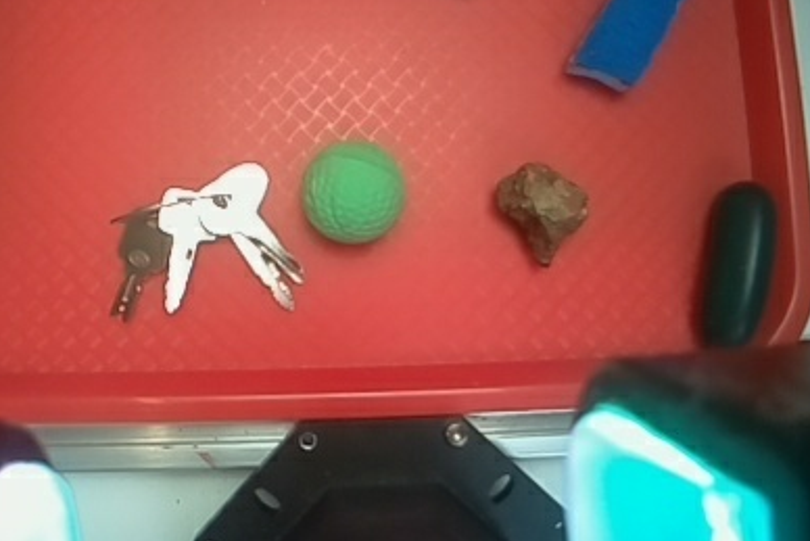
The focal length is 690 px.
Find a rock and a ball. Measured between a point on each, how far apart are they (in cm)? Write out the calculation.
Rock: at (543, 209), depth ≈ 27.5 cm
Ball: at (355, 191), depth ≈ 25.8 cm
Gap in the image plane ≈ 7.6 cm
Depth gap = 27.5 - 25.8 = 1.7 cm
Total distance = √(gap in the image plane² + depth gap²) = √(7.6² + 1.7²) = 7.8 cm
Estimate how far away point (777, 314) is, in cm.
28.2
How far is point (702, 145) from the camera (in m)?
0.294
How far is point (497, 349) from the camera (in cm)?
28.7
